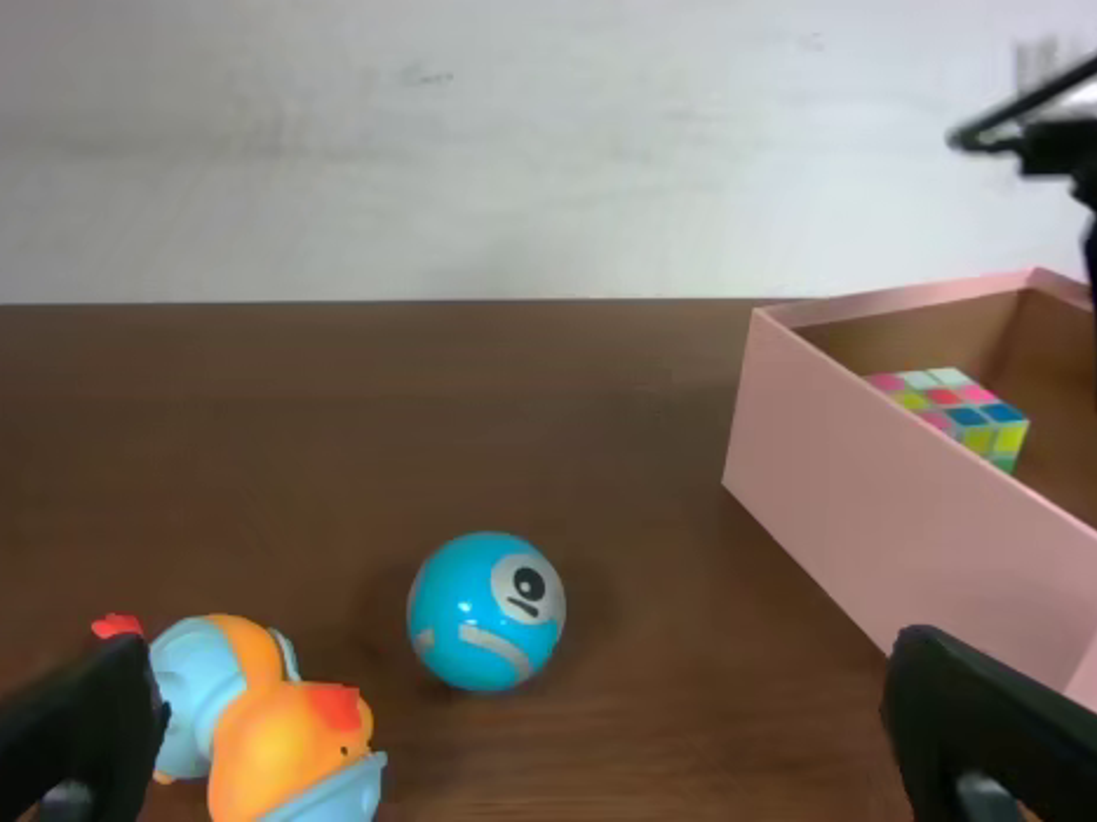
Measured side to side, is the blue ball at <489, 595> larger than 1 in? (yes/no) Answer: yes
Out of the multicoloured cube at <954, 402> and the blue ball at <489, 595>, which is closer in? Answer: The blue ball is nearer.
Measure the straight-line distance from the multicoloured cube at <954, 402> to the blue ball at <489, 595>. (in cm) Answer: 25.2 cm
